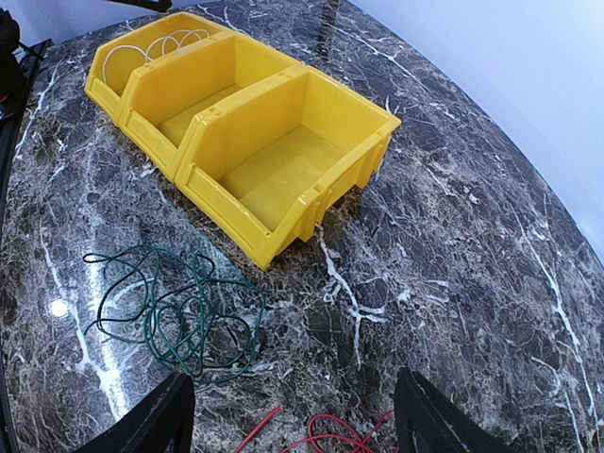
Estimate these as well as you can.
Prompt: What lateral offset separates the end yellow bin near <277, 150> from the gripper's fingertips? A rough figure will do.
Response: 2 cm to the left

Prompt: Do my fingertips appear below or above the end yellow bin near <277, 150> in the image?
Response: below

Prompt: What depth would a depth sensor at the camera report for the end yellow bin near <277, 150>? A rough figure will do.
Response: 35 cm

